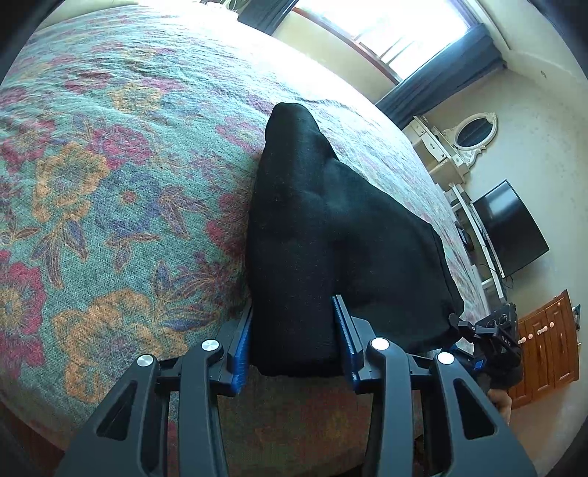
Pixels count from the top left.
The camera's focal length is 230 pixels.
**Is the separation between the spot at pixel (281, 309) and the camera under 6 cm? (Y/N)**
N

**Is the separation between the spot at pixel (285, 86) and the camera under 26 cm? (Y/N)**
N

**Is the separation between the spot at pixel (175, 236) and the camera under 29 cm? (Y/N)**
Y

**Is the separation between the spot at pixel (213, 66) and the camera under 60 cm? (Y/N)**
Y

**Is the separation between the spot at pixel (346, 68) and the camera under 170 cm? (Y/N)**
N

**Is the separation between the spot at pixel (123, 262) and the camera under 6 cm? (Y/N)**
N

